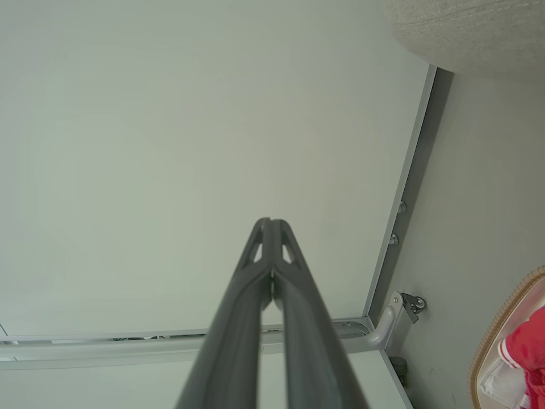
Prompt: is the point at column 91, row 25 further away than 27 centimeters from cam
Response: yes

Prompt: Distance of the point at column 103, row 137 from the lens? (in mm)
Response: about 590 millimeters

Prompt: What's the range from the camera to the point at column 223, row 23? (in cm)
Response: about 53.1 centimeters

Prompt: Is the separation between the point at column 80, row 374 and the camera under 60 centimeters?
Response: no

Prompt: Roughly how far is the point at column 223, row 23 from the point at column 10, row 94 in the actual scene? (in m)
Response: about 0.453 meters

